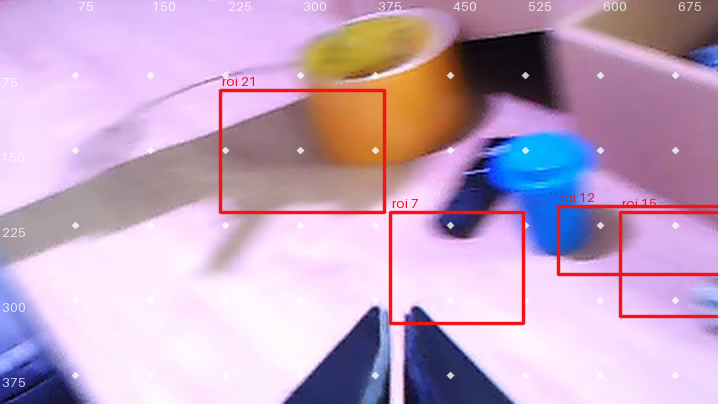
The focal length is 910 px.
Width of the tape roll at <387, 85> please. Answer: 0.084 meters
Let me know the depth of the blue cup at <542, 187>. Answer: 0.349 meters
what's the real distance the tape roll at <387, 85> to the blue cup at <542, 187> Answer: 0.120 meters
